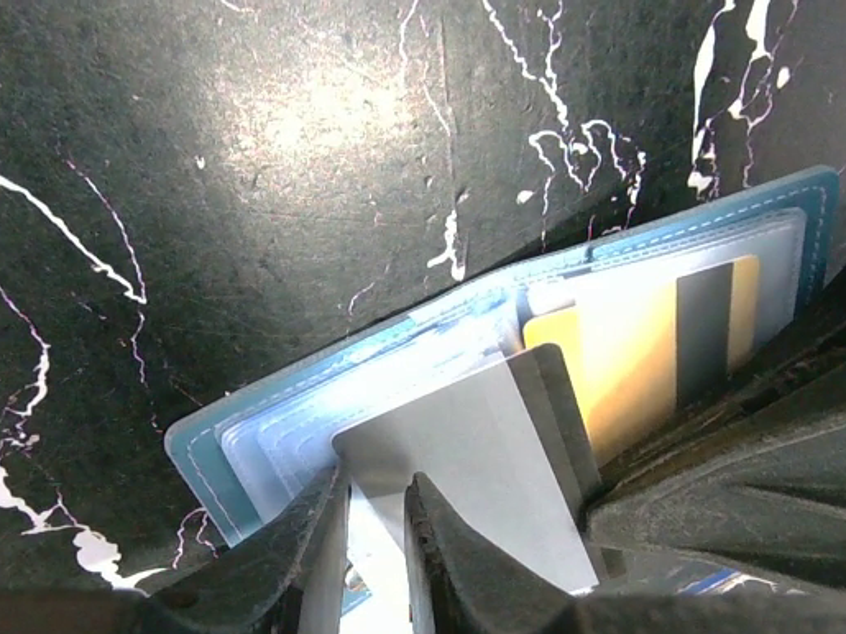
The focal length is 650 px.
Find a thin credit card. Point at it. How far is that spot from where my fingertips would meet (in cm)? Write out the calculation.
Where the fingertips would meet: at (373, 480), depth ≈ 14.9 cm
Thin credit card: at (646, 349), depth ≈ 15.3 cm
Ahead = object depth − fingertip depth = 15.3 − 14.9 = 0.4 cm
Right of the fingertips ≈ 6.5 cm
Down from the fingertips ≈ -3.1 cm
Straight-line distance = √(ahead² + right² + down²) = √(0.4² + 6.5² + (-3.1)²) = 7.2 cm
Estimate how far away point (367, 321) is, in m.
0.137
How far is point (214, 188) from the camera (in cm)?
10.9
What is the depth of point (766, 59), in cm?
14.4
